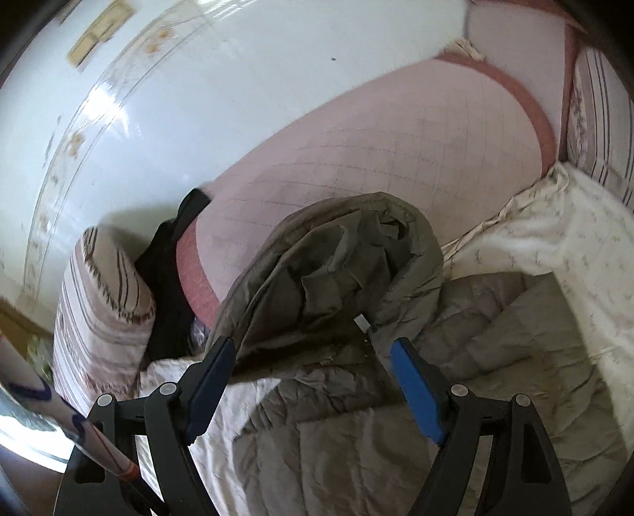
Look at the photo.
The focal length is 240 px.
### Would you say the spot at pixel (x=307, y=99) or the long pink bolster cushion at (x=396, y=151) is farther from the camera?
spot at pixel (x=307, y=99)

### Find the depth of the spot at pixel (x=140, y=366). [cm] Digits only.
44.7

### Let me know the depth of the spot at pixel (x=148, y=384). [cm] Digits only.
44.4

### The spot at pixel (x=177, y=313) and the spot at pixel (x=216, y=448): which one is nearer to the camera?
spot at pixel (x=216, y=448)

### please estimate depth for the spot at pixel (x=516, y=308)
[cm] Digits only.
20.1

